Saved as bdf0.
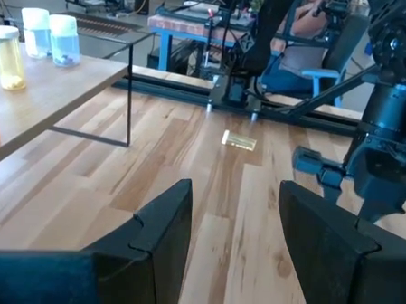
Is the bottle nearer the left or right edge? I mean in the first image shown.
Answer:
Left.
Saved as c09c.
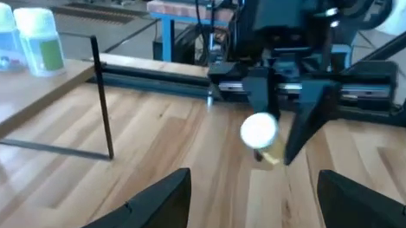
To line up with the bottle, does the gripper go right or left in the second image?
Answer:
Left.
